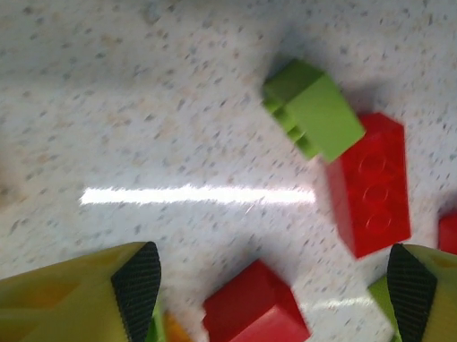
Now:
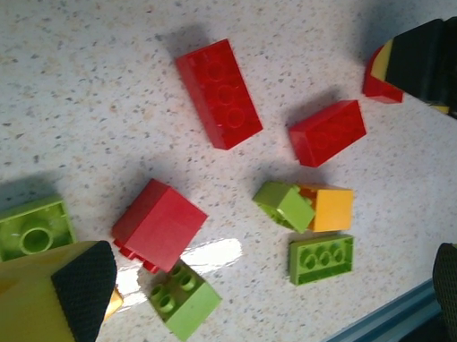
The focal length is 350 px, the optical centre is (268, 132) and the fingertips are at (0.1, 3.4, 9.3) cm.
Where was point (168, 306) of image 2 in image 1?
out of view
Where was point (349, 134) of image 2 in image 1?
out of view
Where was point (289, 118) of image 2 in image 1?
[446, 203]
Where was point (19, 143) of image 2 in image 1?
[122, 212]
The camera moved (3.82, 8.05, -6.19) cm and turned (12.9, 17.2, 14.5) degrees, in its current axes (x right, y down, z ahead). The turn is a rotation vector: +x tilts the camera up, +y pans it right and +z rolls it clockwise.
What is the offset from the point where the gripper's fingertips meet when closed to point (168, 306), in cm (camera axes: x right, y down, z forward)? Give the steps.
Match in image 1: out of view, so can't triangulate
Depth by eye ≈ 19.7 cm
Right of the camera = (x − centre x) × depth / focal length = (168 − 268) × 19.7 / 350 = -5.6 cm
Down from the camera = (y − centre y) × depth / focal length = (306 − 132) × 19.7 / 350 = 9.8 cm
Offset = (right, down, depth) − fingertips = (-5.6, 9.8, 19.7) − (0.1, 3.4, 9.3) = (-5.7, 6.4, 10.4) cm
Between the fingers? no
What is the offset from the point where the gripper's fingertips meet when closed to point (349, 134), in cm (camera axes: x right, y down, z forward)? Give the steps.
Match in image 1: out of view, so can't triangulate
Depth by eye ≈ 28.4 cm
Right of the camera = (x − centre x) × depth / focal length = (349 − 268) × 28.4 / 350 = 6.6 cm
Down from the camera = (y − centre y) × depth / focal length = (134 − 132) × 28.4 / 350 = 0.2 cm
Offset = (right, down, depth) − fingertips = (6.6, 0.2, 28.4) − (0.1, 3.4, 9.3) = (6.5, -3.2, 19.1) cm
Between the fingers? no
